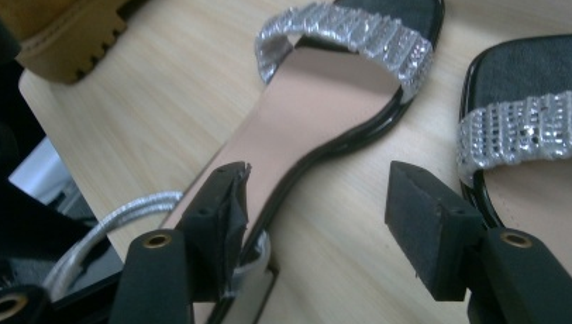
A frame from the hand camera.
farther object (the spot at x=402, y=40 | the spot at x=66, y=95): the spot at x=66, y=95
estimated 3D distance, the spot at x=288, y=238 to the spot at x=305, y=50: 12 cm
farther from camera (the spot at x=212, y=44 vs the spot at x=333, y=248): the spot at x=212, y=44
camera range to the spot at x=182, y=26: 28 cm
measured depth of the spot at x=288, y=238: 17 cm
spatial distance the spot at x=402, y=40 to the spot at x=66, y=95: 32 cm
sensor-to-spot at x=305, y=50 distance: 20 cm
